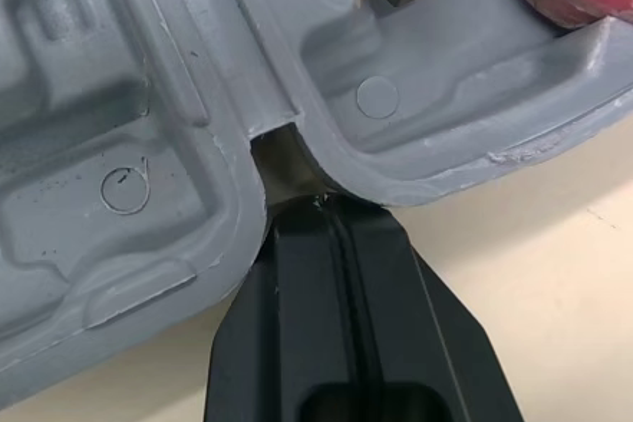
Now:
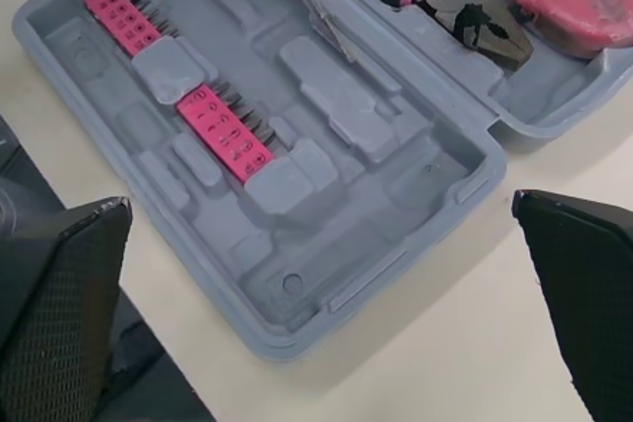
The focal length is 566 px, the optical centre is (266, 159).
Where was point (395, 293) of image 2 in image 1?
out of view
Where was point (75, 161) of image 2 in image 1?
out of view
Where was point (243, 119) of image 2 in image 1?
out of view
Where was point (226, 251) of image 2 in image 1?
out of view
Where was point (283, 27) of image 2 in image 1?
out of view
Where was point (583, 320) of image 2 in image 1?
on the gripper
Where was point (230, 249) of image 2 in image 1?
out of view
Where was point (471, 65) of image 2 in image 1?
out of view
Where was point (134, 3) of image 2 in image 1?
out of view
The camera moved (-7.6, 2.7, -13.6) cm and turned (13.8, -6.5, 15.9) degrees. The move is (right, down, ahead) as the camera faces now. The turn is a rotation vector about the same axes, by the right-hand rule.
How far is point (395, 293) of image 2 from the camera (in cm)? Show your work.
Match in image 1: out of view, so can't triangulate
Estimated depth ~ 21.0 cm
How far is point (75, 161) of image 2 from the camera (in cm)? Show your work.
Match in image 1: out of view, so can't triangulate
Estimated depth ~ 24.4 cm
